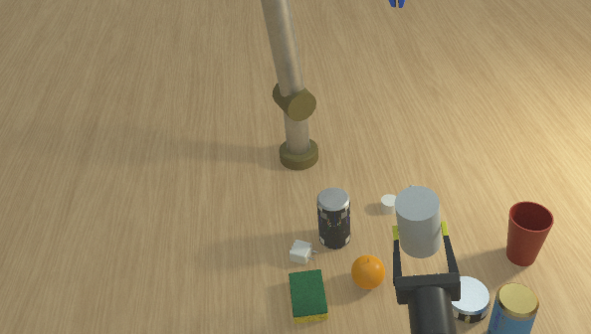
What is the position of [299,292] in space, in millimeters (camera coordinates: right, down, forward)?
(9, 236, 1058)

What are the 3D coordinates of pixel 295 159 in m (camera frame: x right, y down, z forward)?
(-0.001, -0.018, 1.337)

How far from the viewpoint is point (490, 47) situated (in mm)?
1738

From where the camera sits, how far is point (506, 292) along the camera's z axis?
2.988 feet

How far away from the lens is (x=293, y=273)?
109.2 centimetres

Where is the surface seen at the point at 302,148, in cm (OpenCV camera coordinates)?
(1.8, -4.4, 133.9)

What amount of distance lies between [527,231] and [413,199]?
0.266 metres

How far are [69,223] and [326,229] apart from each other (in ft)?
1.955

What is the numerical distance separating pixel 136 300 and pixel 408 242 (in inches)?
21.39

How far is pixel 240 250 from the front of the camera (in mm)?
1181

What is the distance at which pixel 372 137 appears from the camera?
4.708 feet

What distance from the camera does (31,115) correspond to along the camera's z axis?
5.330 feet

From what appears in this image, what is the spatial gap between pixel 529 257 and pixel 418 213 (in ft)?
1.094

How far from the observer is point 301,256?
1.125 meters

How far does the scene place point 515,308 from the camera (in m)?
0.887

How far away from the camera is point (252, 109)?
1.569 m
